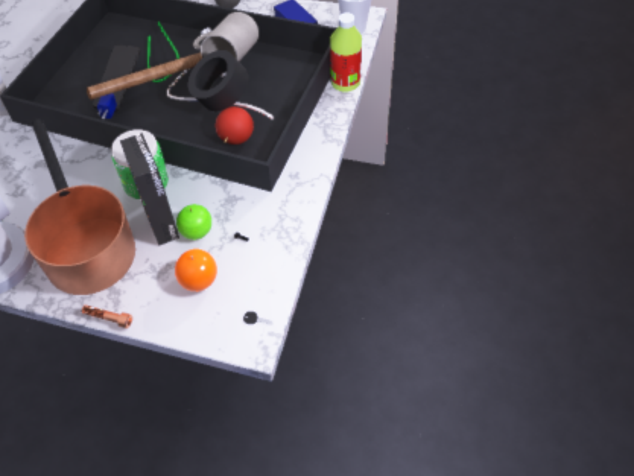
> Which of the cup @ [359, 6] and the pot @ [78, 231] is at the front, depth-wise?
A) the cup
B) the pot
B
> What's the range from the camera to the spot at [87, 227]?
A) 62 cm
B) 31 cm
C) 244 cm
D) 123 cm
D
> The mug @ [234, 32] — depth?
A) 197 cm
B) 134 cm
B
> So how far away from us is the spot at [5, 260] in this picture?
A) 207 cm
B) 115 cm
B
